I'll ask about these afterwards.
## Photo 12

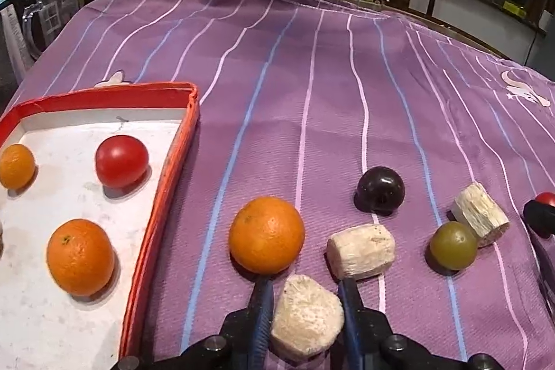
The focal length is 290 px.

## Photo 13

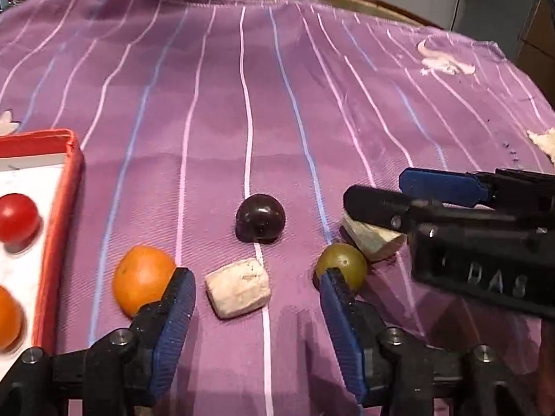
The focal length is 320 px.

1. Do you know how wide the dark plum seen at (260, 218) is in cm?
2.7
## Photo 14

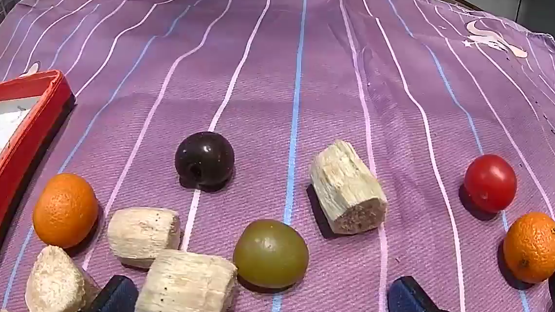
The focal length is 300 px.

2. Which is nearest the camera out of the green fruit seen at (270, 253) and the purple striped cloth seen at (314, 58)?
green fruit
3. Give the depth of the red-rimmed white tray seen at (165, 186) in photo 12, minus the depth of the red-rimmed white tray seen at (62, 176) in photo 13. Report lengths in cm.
-3.6
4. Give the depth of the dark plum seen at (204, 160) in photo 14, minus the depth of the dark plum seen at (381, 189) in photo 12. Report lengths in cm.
-2.4
